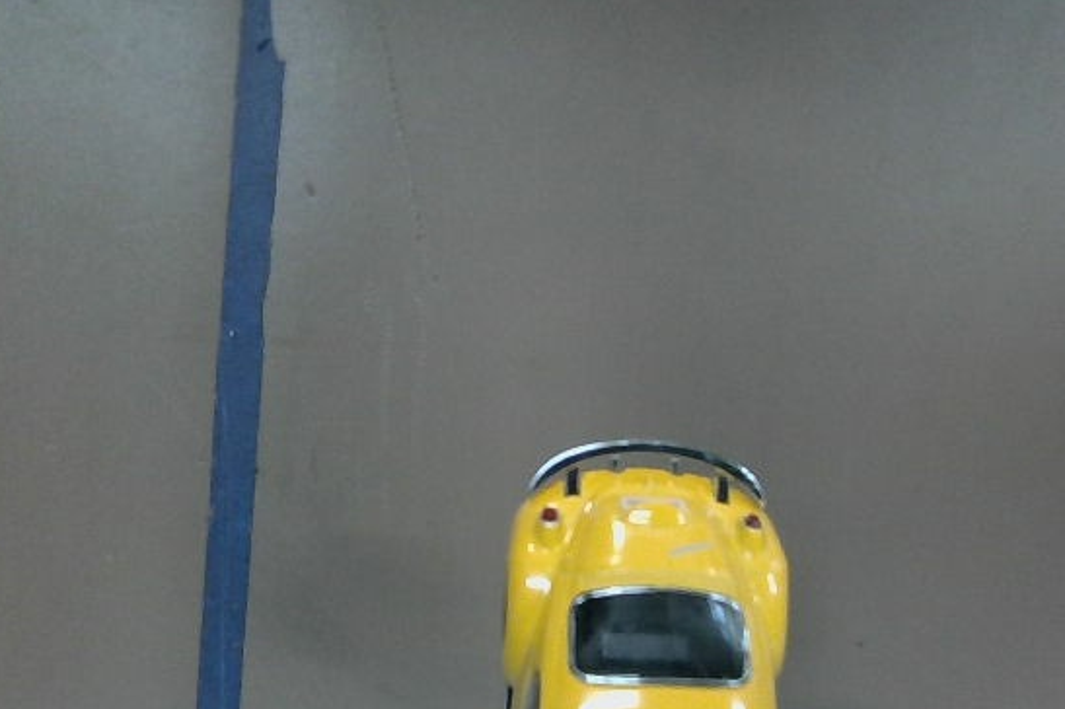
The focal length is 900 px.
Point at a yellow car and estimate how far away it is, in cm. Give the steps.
Pixel: (647, 602)
Opposite edges: (507, 676), (775, 676)
Span in pixels = 775 − 507 = 268 px
Actual span ≈ 4.5 cm
Depth = focal length × actual span ÷ span in pixels = 900 × 4.5 ÷ 268 = 15.1 cm
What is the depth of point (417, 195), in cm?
20.9
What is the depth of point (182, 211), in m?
0.204
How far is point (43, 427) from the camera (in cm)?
20.6
